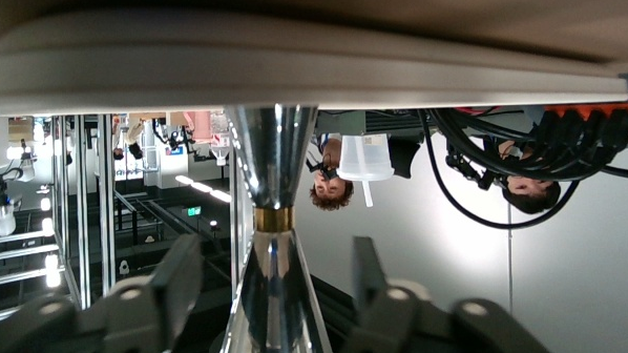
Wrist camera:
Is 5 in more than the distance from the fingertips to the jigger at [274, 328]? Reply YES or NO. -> YES
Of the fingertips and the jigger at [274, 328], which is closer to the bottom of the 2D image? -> the jigger at [274, 328]
